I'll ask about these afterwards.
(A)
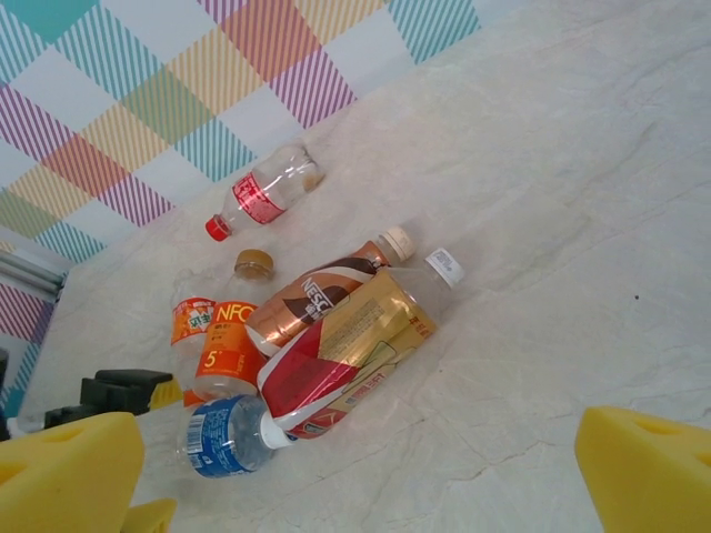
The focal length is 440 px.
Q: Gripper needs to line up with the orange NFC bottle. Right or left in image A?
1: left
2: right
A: 1
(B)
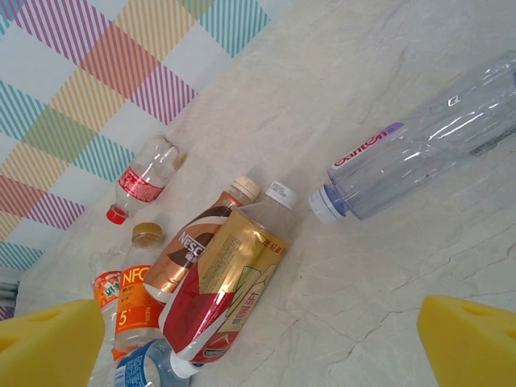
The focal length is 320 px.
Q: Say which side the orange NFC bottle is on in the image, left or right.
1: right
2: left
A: 2
